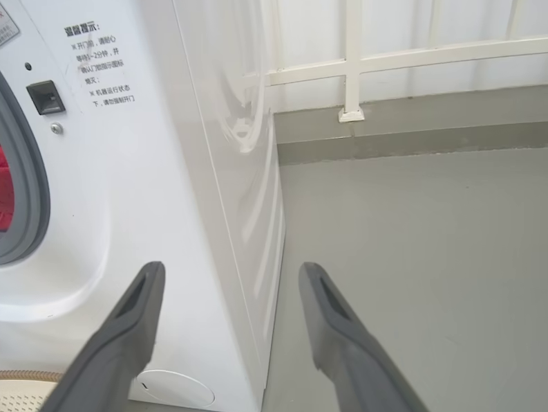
(1) Which is at a greater distance from the camera, the point at x=482, y=115 or the point at x=530, y=266? Format: JSON
Solution: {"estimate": "point at x=482, y=115"}
(2) I need to know if the point at x=200, y=27 is closer than 9.9 cm to the camera. Format: JSON
Solution: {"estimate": false}
(3) Next: depth of the point at x=462, y=99 minus depth of the point at x=162, y=36. I need it in centimeters. Format: JSON
Solution: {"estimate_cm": 80.3}
(4) Say whether the point at x=84, y=311 sits closer to the lens than the point at x=96, y=100 does. Format: JSON
Solution: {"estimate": false}
(5) How far apart, point to point, are the point at x=162, y=36 and the point at x=530, y=266 in centimeters? Format: JSON
Solution: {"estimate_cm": 66.9}
